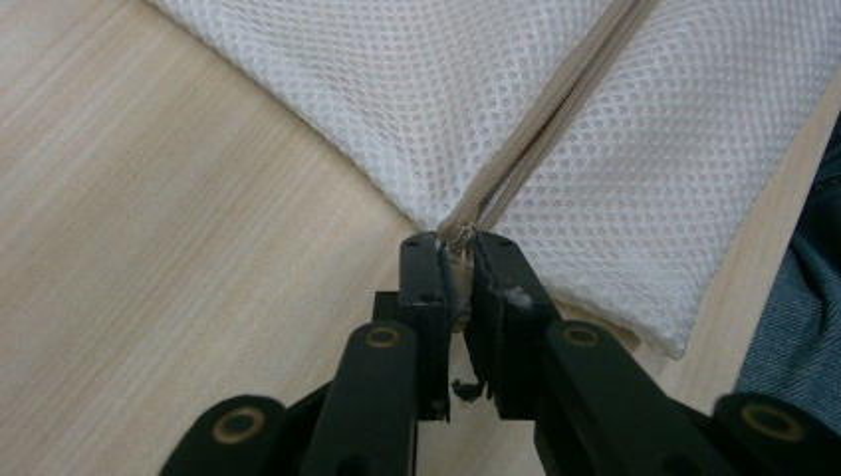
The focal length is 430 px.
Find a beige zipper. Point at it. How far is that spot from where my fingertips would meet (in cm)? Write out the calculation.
Where the fingertips would meet: at (459, 245), depth: about 11.2 cm
Beige zipper: at (500, 179), depth: about 12.3 cm
Ahead = object depth - fingertip depth = 12.3 - 11.2 = 1.1 cm
Right of the fingertips: about 1.3 cm
Down from the fingertips: about -1.9 cm
Distance = sqrt(ahead^2 + right^2 + down^2) = sqrt(1.1^2 + 1.3^2 + (-1.9)^2) = 2.6 cm
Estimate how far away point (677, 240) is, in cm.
12.5
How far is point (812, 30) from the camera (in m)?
0.157
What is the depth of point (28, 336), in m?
0.119
